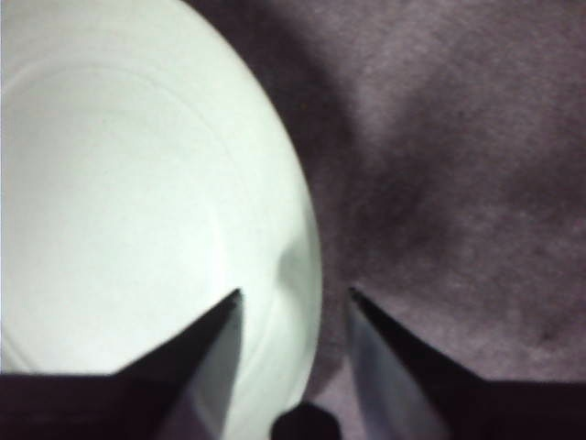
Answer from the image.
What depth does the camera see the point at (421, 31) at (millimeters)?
125 mm.
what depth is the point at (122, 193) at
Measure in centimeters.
16.4 cm.
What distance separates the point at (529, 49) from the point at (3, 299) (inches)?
9.3 in.
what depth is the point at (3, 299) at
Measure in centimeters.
19.5 cm.
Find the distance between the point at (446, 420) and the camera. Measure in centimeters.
6.8 cm.
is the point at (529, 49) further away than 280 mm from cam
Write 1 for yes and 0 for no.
0
